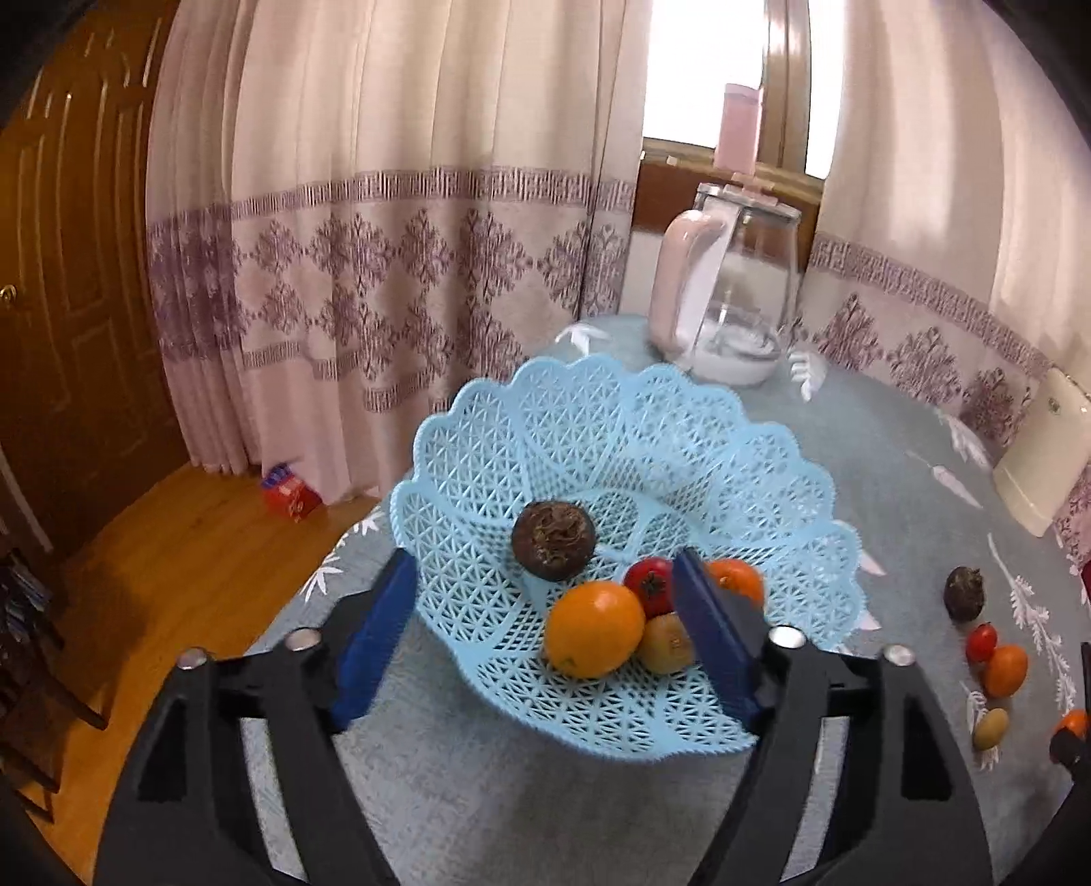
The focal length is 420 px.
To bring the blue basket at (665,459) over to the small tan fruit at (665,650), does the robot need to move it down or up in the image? down
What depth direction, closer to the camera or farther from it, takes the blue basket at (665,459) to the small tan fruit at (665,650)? closer
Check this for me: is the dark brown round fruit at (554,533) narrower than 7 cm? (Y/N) Y
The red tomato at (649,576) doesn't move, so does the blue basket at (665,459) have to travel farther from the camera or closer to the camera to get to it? closer
